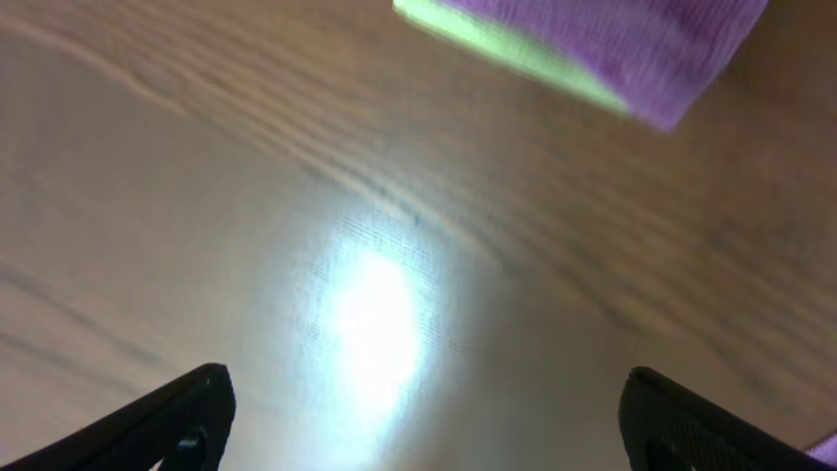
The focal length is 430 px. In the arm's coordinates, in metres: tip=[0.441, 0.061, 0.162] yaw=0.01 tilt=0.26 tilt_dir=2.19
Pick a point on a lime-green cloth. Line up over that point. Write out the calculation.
Lime-green cloth: at (492, 39)
Going straight down, the gripper lands at: (462, 224)
Offset right in the picture ≈ 0.013 m
Offset up in the picture ≈ 0.103 m
Picture right, in the arm's axes = (cos(yaw), sin(yaw)) = (cos(0.01), sin(0.01)) = (1.000, 0.010)
Picture up, in the arm's axes = (-sin(yaw), cos(yaw)) = (-0.010, 1.000)
Move = offset right × picture right + offset up × picture up = 0.013 × (1.000, 0.010) + 0.103 × (-0.010, 1.000) = (0.012, 0.103) m
Goal = tip + move = (0.441, 0.061) + (0.012, 0.103) = (0.453, 0.164) m
Distance to move = √(0.012² + 0.103²) = 0.104 m
Already lined up (within 0.02 m)? 0.104 ≥ 0.02, so no
